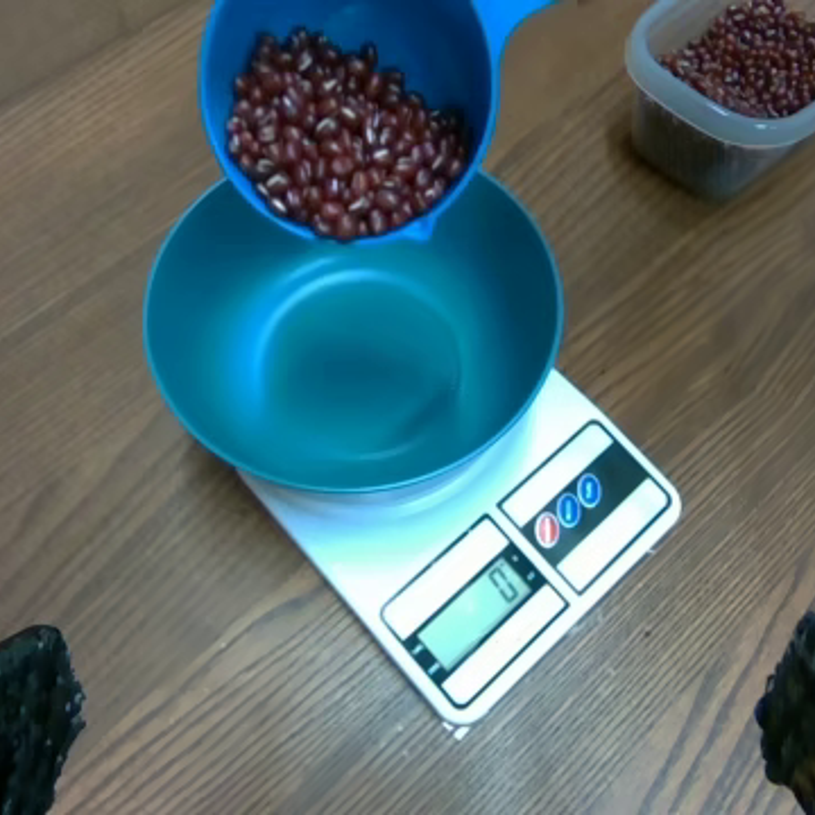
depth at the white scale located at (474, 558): 33.3 cm
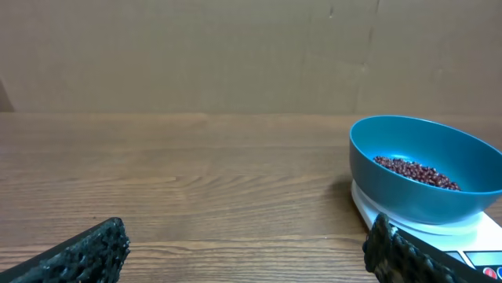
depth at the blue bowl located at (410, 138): 38.3 cm
